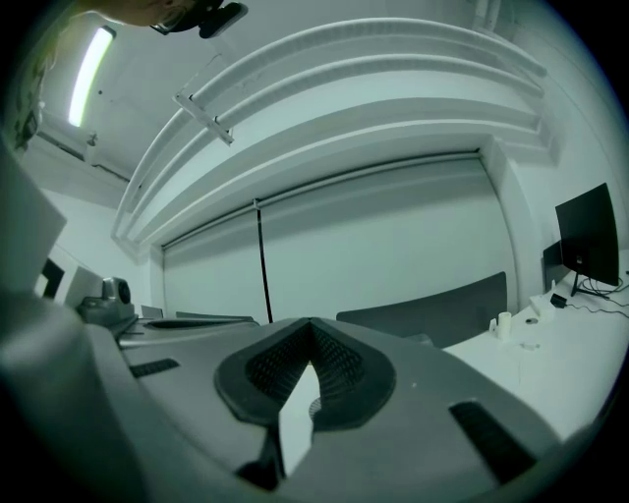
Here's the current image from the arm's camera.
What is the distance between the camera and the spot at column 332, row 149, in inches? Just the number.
28.8
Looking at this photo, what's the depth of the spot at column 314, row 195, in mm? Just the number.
954
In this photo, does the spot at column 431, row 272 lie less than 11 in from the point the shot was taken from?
No.
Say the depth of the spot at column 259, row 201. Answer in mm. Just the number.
1054
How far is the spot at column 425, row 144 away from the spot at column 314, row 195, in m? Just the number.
0.774
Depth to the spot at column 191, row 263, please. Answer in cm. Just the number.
127.5
